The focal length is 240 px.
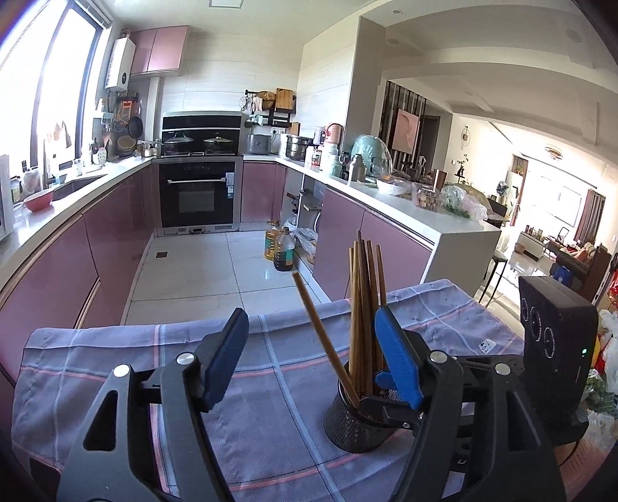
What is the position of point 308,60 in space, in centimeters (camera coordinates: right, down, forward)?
(-3.8, -217.9, 210.3)

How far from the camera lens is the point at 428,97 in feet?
10.280

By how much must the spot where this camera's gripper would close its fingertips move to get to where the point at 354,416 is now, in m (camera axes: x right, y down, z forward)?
(0.037, 0.105, 0.031)

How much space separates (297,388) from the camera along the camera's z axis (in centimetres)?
26.9

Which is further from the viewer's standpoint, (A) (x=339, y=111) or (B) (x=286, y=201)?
(B) (x=286, y=201)

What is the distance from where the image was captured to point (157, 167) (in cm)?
176.3

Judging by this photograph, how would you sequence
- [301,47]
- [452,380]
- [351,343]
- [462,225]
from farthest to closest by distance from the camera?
[301,47] → [462,225] → [351,343] → [452,380]

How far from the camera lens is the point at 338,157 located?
1.512 meters

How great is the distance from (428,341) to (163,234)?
2.421 metres

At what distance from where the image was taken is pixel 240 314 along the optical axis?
113 mm

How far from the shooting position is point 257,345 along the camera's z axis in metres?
0.319

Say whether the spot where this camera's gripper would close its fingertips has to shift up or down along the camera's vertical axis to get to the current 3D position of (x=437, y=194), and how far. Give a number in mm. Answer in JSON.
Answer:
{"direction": "up", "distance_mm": 287}

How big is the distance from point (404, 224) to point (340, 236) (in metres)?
0.508

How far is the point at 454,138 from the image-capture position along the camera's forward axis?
143.88 inches

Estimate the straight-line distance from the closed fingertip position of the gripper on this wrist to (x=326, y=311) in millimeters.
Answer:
278

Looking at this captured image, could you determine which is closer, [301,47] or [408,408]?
[408,408]

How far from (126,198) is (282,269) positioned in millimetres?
1317

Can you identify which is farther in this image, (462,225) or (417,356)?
(462,225)

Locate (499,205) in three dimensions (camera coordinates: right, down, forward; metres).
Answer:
(2.167, -0.508, 2.067)

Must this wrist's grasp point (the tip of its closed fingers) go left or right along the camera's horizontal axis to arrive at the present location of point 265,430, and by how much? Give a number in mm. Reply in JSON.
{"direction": "left", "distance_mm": 51}

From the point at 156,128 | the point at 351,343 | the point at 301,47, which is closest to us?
the point at 351,343

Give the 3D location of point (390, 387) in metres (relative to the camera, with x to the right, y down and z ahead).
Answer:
(0.064, 0.112, 0.161)

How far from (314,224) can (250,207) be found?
915mm

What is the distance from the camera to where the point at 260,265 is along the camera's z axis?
6.305 feet

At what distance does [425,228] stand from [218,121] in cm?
239.2

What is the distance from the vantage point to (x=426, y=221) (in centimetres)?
77.3

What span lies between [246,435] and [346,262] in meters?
1.102
